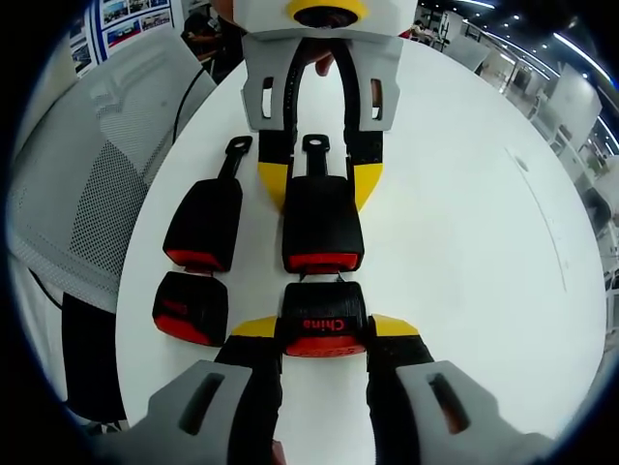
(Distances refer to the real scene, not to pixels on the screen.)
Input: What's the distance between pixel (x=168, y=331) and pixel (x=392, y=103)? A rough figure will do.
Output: About 21 centimetres
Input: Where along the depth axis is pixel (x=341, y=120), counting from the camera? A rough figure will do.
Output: About 23 centimetres
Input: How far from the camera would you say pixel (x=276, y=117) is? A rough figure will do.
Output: About 11 centimetres
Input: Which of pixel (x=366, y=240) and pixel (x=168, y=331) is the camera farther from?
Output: Pixel (x=366, y=240)
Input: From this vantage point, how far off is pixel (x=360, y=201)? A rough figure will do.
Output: About 15 centimetres
